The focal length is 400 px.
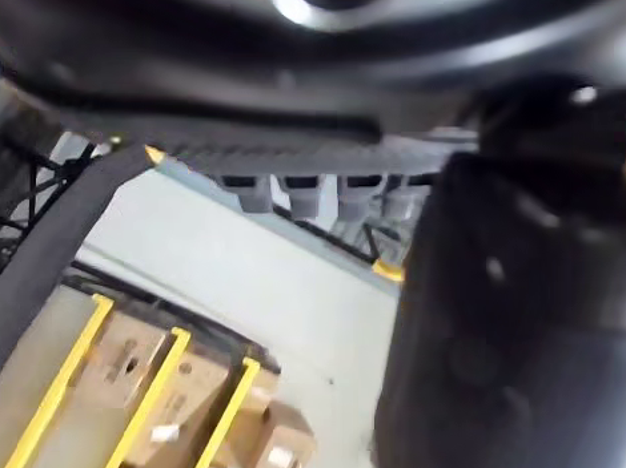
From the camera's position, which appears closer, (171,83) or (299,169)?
(171,83)

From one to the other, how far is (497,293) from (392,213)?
0.067m

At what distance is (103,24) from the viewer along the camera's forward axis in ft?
0.151

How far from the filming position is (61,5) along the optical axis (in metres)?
0.045

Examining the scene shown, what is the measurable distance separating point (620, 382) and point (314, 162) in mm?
53

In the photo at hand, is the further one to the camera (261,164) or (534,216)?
(261,164)

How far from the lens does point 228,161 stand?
71 mm

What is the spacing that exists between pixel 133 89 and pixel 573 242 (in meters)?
0.055

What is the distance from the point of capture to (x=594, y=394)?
0.146ft

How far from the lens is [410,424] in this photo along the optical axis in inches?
2.32

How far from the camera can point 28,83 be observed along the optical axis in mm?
53

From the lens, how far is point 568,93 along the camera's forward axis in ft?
0.155

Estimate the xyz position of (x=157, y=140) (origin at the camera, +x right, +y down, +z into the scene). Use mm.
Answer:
(-23, -14, 63)

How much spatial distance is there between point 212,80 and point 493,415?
0.055 meters

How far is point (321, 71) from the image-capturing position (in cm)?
4.8

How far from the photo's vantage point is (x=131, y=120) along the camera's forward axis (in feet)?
0.187

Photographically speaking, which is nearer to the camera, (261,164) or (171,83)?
(171,83)

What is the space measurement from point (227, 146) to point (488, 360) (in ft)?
0.159

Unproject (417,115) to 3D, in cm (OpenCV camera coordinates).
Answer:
(1.4, -1.5, 5.2)

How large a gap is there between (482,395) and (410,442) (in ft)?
0.052

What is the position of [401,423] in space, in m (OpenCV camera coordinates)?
(0.014, 0.030, 0.061)
